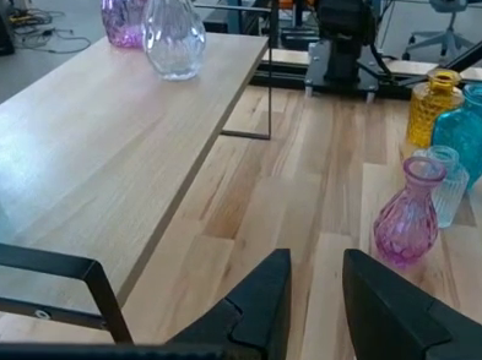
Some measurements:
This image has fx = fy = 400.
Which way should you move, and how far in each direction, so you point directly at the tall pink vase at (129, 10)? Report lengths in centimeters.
left by 18.4 cm / up by 10.2 cm
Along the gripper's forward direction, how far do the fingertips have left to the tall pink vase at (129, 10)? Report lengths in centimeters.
38.3 cm
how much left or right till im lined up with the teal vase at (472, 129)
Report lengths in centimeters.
right by 19.9 cm
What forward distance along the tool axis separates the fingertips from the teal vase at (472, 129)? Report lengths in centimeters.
35.0 cm
